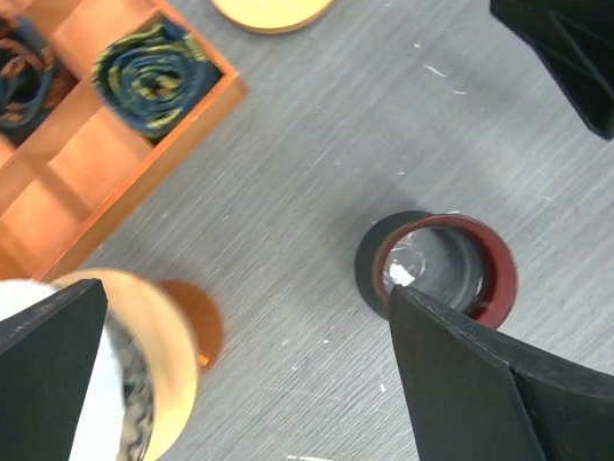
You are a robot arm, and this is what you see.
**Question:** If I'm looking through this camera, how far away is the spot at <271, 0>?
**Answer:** The estimated depth of the spot at <271, 0> from the camera is 391 mm.

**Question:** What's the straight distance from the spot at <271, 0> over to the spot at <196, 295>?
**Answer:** From the spot at <271, 0> to the spot at <196, 295> it is 247 mm.

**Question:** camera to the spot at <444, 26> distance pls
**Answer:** In this image, the depth of the spot at <444, 26> is roughly 409 mm.

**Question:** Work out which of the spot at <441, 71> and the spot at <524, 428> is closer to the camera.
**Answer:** Of the spot at <441, 71> and the spot at <524, 428>, the lower depth value goes to the spot at <524, 428>.

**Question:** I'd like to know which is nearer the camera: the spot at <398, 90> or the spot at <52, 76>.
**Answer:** Of the spot at <398, 90> and the spot at <52, 76>, the camera is closer to the spot at <52, 76>.

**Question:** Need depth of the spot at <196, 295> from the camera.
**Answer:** The spot at <196, 295> appears at a camera distance of 413 mm.

